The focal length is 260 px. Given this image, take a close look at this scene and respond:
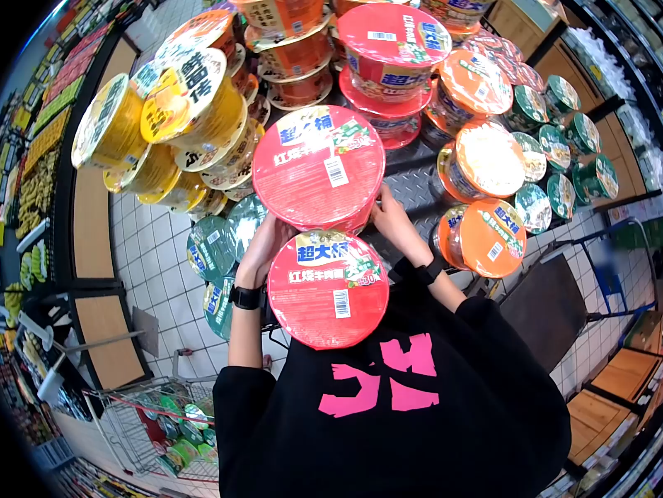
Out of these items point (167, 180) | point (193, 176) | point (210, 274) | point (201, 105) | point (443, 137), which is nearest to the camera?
point (201, 105)

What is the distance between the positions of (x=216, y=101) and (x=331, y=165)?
0.165m

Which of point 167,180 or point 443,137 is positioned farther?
point 443,137

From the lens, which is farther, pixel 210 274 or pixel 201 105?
pixel 210 274

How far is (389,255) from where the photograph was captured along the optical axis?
61.9 centimetres

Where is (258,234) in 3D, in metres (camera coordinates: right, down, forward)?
(-0.109, -0.021, 0.370)

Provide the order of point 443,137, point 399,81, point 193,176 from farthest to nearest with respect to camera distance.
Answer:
1. point 443,137
2. point 193,176
3. point 399,81

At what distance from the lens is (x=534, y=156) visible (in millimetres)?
442

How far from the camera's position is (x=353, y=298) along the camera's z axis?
0.302 m

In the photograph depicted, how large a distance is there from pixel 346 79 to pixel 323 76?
0.386ft

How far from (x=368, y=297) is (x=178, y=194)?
39.6 cm

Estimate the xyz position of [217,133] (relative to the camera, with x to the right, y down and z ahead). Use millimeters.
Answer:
(-158, -153, 297)

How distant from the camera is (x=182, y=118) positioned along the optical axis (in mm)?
238

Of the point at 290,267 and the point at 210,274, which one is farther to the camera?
the point at 210,274

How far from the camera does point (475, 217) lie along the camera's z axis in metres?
0.398

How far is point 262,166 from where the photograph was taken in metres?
0.277

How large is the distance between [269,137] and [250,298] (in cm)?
24.0

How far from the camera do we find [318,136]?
271 mm

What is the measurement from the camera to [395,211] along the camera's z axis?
407 millimetres

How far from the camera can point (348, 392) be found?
23.1 cm

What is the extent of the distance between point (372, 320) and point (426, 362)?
8.7cm

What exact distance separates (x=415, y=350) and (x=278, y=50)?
463 mm

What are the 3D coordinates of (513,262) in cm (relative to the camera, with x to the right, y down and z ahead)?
(32.9, 2.6, 38.0)
